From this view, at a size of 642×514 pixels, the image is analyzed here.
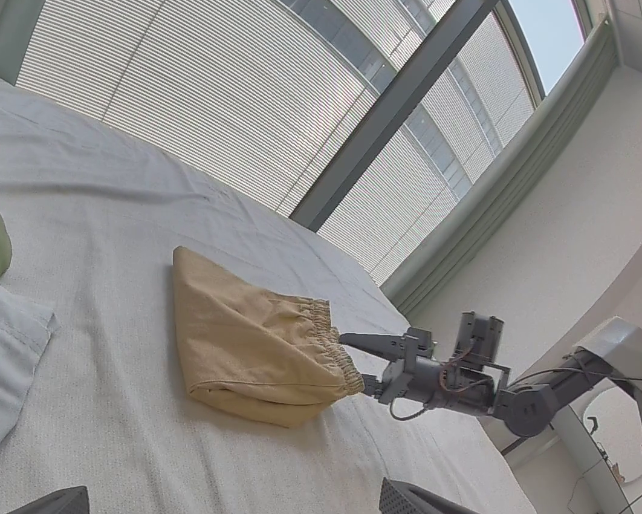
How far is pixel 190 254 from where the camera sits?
0.421 metres

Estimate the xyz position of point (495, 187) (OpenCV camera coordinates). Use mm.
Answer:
(1030, -434, 1849)

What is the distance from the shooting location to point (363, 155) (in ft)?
4.852

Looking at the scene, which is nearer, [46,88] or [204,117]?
[46,88]

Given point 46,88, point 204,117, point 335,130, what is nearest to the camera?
point 46,88

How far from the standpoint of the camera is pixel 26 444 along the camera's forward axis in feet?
0.380

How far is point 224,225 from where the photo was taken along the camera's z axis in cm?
72.8

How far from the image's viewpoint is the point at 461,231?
1910 millimetres

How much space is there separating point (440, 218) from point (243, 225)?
1.451 metres

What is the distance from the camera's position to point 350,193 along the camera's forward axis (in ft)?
5.231

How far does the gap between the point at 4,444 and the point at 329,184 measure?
60.04 inches

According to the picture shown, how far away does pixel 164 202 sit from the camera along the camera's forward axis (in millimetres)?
593

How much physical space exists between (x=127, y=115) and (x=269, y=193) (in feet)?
2.277

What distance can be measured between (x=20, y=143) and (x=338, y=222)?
4.555ft

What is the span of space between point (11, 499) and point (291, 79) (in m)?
1.445

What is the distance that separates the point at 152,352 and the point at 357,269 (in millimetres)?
1337

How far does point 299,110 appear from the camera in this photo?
4.362 feet

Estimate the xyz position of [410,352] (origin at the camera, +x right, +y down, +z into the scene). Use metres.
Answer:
(0.117, 0.116, 0.392)

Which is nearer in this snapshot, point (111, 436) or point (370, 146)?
point (111, 436)

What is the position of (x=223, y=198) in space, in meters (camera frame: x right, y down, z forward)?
(-0.291, -0.188, 0.947)

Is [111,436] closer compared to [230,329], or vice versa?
[111,436]

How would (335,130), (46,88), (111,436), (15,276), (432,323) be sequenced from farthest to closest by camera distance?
(432,323), (335,130), (46,88), (15,276), (111,436)

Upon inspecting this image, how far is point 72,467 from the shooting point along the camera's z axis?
129 mm
